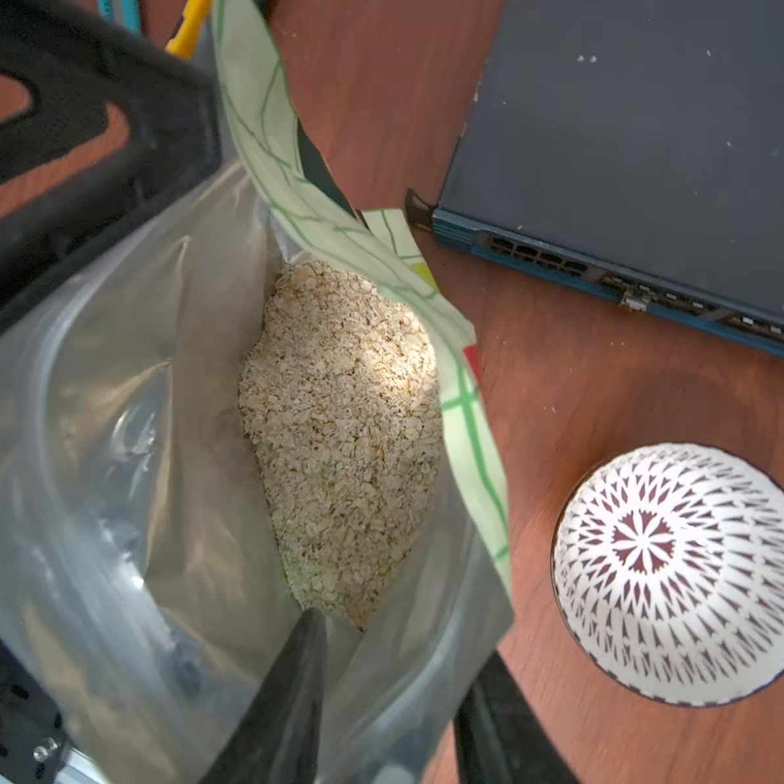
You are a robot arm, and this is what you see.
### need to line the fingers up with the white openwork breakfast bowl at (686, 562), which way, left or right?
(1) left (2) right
(2)

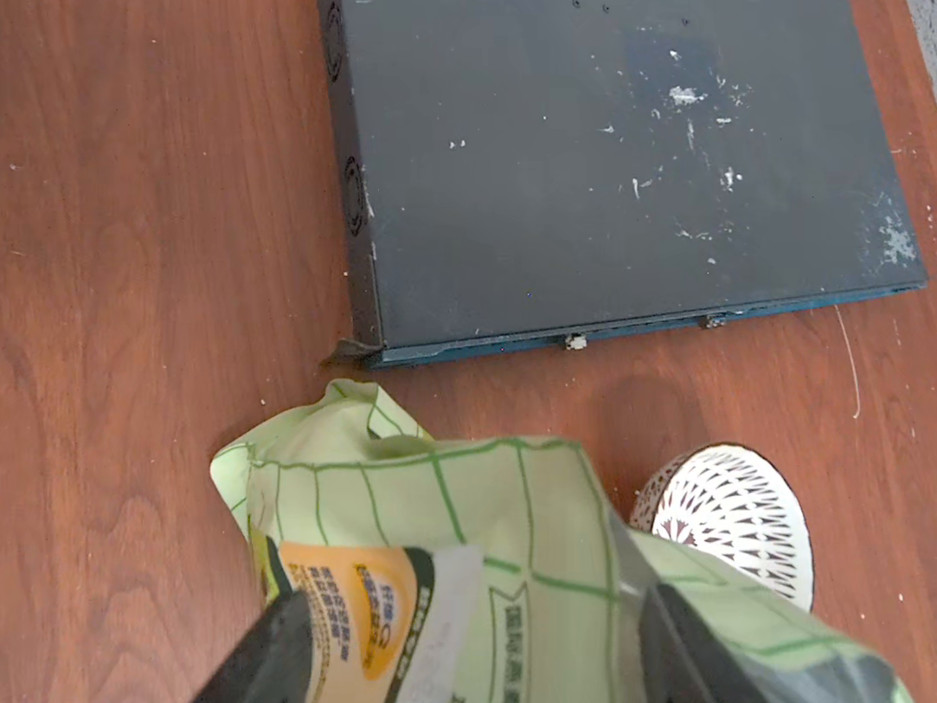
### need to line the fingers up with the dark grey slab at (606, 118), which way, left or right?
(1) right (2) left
(1)

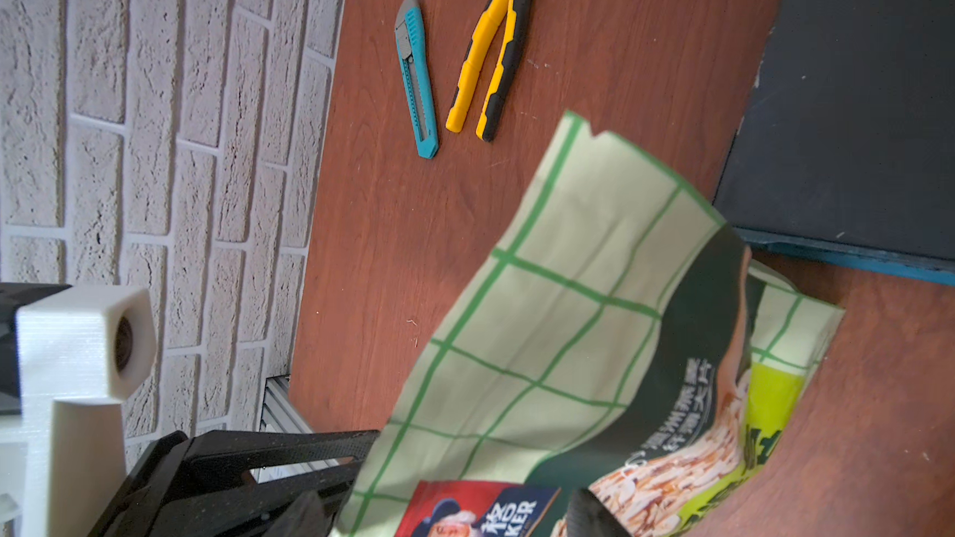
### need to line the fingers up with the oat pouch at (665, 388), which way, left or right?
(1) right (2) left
(1)

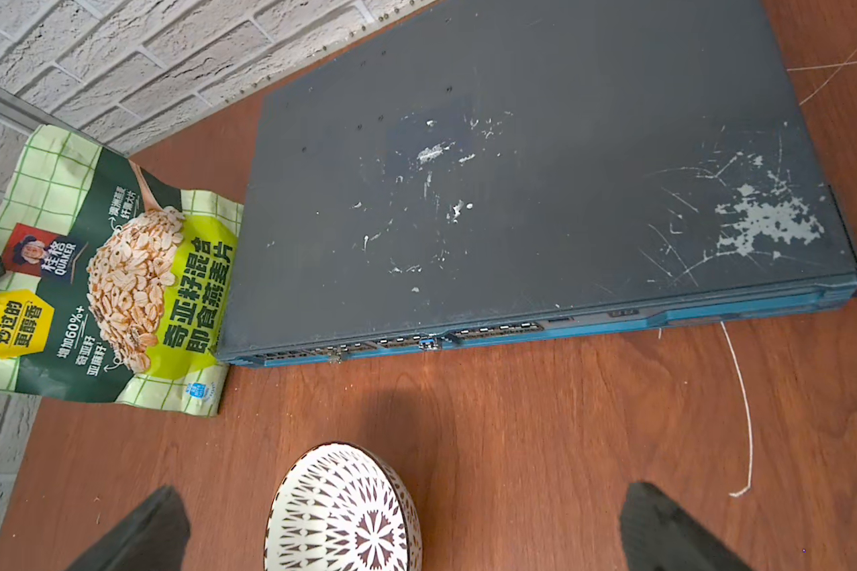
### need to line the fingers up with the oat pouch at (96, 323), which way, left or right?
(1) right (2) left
(2)

